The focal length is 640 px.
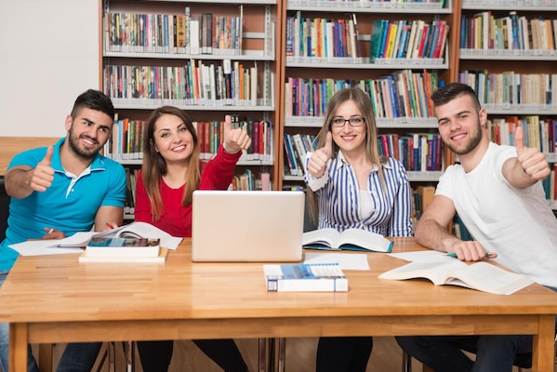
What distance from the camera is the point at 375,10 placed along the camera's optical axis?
386 centimetres

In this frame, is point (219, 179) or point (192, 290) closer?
point (192, 290)

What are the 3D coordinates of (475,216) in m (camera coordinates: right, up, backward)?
(0.68, -0.10, -2.22)

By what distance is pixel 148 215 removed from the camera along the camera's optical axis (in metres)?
2.56

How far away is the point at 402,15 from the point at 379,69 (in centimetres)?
38

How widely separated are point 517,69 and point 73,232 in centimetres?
313

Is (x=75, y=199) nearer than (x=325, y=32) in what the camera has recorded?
Yes

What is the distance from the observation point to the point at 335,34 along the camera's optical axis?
3.86m

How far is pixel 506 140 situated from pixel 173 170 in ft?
7.65

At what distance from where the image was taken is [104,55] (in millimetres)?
3740

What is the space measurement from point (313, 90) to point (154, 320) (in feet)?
8.73

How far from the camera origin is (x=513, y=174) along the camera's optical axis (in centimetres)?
206

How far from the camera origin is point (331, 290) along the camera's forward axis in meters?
1.58

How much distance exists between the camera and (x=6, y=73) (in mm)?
3726

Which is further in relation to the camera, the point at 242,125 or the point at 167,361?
the point at 242,125

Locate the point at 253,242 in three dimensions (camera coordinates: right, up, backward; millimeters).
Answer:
(-71, -158, -1807)

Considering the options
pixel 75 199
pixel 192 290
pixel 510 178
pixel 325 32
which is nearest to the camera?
pixel 192 290

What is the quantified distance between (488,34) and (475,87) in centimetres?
33

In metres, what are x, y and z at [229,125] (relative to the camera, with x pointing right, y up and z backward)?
(-0.18, 0.22, -2.33)

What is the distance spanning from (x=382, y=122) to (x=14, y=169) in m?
2.25

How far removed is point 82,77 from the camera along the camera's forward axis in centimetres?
379

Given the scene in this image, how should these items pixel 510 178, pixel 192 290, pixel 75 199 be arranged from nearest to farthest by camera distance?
pixel 192 290 < pixel 510 178 < pixel 75 199

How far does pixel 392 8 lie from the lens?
3.87 metres
